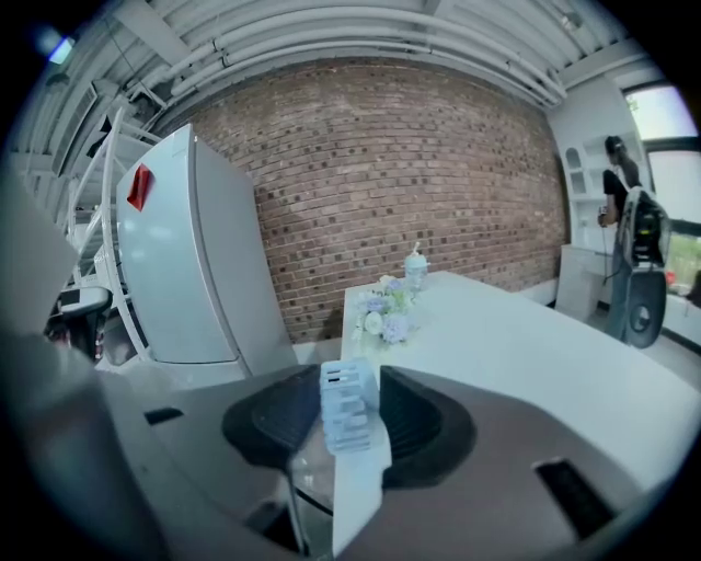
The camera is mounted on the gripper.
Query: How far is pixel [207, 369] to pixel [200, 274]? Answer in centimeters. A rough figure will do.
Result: 38 cm
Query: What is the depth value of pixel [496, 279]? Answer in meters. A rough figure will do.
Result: 1.14 m
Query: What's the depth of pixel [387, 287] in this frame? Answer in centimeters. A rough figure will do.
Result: 40 cm
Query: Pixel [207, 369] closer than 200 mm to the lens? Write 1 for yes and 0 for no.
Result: 0
